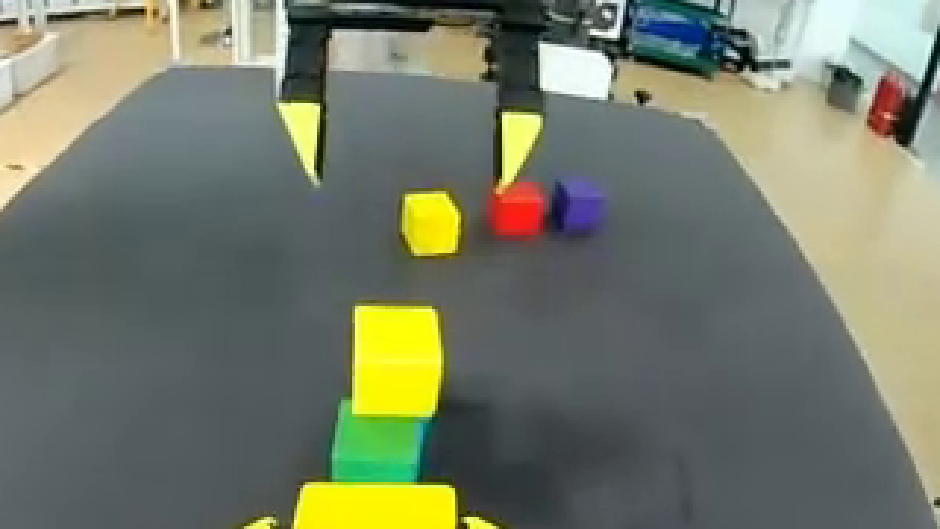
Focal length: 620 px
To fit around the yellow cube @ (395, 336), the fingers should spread 0.031 m.
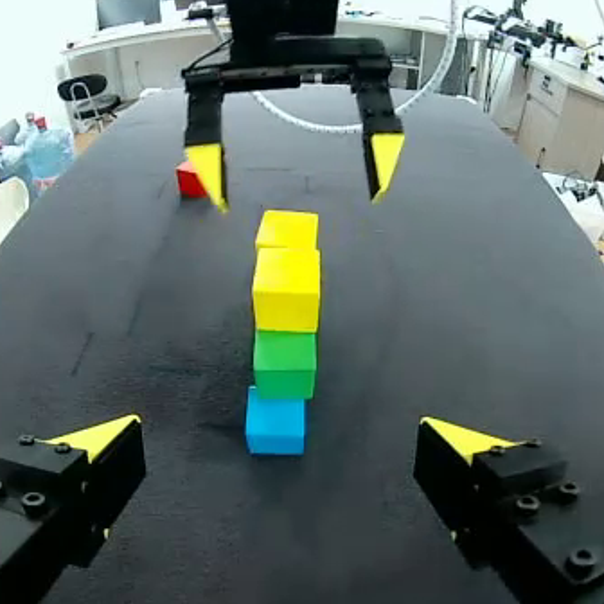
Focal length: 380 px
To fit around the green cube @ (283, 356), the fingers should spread 0.030 m.
